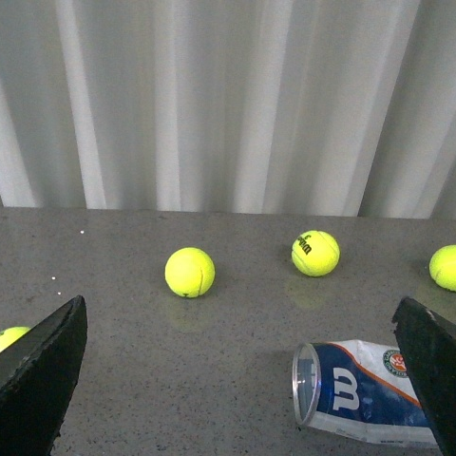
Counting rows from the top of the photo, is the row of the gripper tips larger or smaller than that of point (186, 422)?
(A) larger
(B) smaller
B
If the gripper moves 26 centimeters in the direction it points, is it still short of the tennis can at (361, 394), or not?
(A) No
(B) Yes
A
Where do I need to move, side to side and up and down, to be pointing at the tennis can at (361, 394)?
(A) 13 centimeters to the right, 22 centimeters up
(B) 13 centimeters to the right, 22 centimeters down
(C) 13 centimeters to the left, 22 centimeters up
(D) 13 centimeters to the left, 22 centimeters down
B
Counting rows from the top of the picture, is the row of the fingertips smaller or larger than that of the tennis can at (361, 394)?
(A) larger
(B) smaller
B
